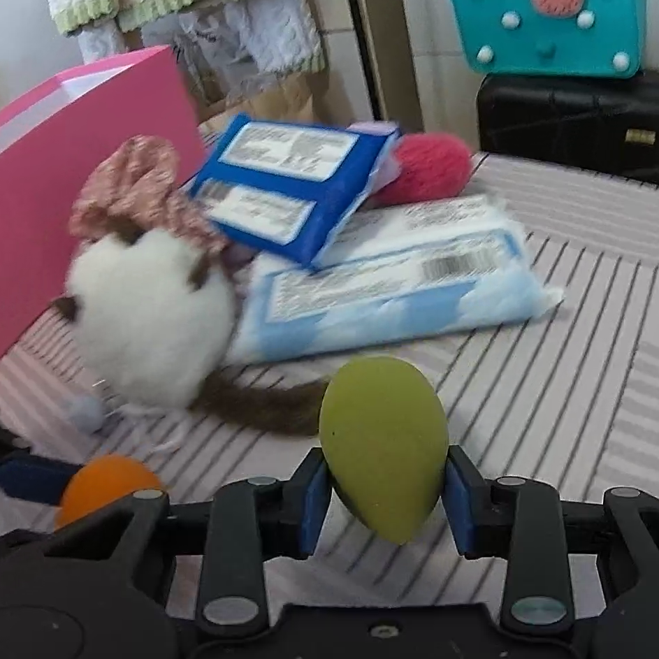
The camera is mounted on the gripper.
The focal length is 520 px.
the green egg-shaped sponge located at (383, 421) length estimate: 5 cm
the green egg-shaped sponge located at (383, 421) - width: 3 cm
distance the red fluffy ball located at (433, 163) to the orange sponge located at (107, 478): 22 cm
viewer distance to the green egg-shaped sponge located at (383, 421): 13 cm
